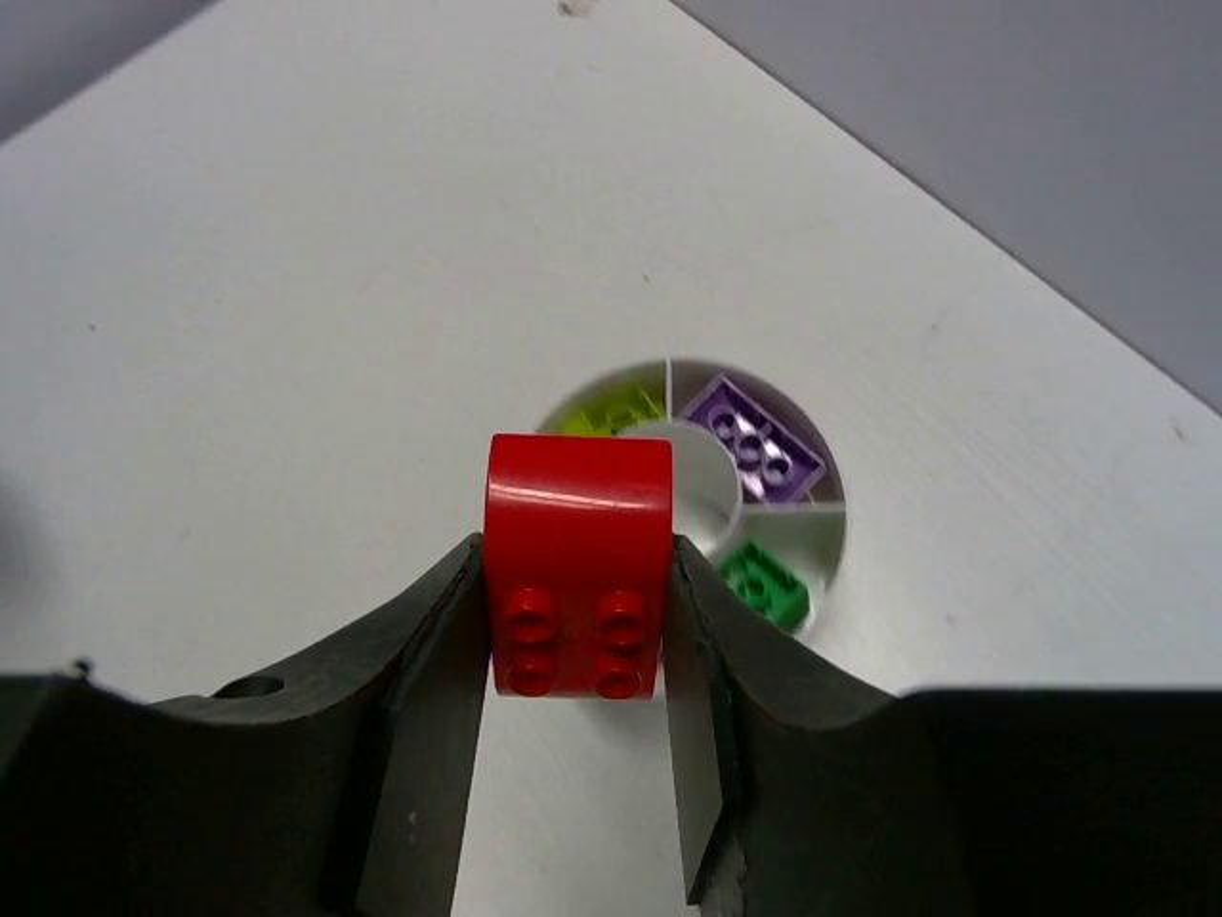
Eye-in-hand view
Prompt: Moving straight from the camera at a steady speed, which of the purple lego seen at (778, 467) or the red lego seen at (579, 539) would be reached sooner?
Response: the red lego

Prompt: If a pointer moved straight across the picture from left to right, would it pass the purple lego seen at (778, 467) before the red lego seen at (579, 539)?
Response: no

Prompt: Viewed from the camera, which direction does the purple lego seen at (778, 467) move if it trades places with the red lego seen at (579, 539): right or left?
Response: left

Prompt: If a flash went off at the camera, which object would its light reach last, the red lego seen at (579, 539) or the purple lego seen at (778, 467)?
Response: the purple lego

